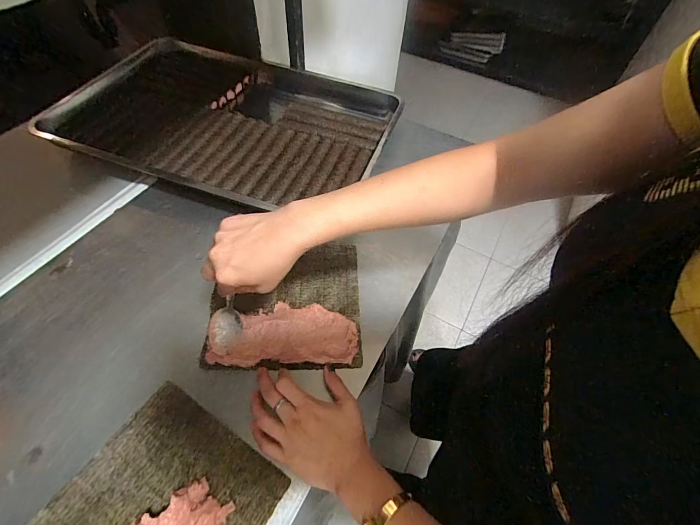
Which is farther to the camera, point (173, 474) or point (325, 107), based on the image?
point (325, 107)

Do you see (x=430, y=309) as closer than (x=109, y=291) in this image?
No

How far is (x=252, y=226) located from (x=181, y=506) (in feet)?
0.902

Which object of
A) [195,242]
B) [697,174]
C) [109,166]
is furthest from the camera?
[109,166]

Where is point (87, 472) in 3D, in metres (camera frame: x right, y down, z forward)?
(-0.270, 0.216, 0.359)

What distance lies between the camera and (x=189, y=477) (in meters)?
0.364

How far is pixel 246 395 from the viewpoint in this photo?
422 millimetres

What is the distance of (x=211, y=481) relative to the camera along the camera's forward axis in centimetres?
36.3

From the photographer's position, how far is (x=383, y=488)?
325mm

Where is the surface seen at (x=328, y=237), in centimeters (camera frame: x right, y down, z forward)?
(-2.1, -2.5, 33.6)

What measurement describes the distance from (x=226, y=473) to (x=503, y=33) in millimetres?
2843

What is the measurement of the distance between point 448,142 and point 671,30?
1.539 m

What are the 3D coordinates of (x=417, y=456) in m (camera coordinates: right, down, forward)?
(0.210, 0.602, 1.084)

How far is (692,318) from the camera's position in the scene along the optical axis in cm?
14.7

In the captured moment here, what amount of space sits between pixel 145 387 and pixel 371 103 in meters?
0.644

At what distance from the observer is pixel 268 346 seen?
1.439 ft

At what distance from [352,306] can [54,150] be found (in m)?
0.569

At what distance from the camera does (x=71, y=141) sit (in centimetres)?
59.5

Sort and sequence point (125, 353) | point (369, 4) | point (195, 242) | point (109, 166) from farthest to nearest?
point (369, 4), point (109, 166), point (195, 242), point (125, 353)

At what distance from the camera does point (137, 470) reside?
1.199ft

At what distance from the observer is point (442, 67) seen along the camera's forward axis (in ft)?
8.001

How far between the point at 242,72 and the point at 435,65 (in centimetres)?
210.8
